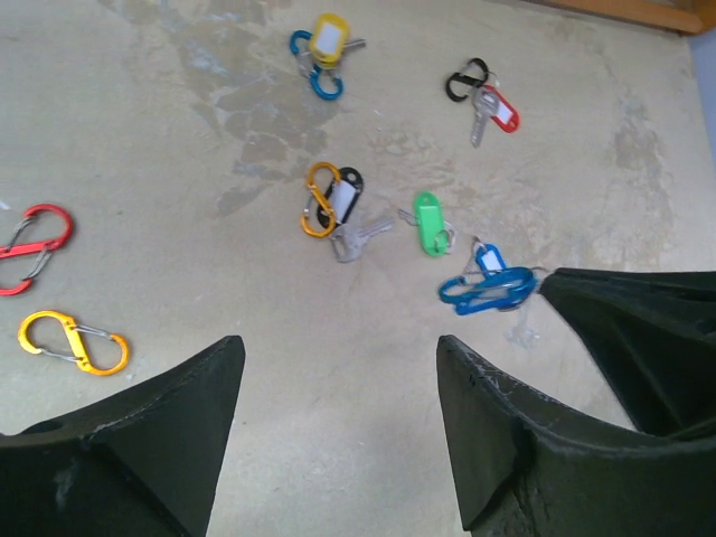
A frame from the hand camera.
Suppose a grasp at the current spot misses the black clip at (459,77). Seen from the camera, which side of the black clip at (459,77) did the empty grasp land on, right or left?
left
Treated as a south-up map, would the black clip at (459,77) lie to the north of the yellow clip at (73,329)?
no
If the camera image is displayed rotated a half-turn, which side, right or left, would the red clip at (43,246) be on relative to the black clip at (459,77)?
right
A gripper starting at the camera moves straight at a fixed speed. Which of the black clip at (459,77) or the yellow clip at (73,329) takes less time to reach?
the yellow clip
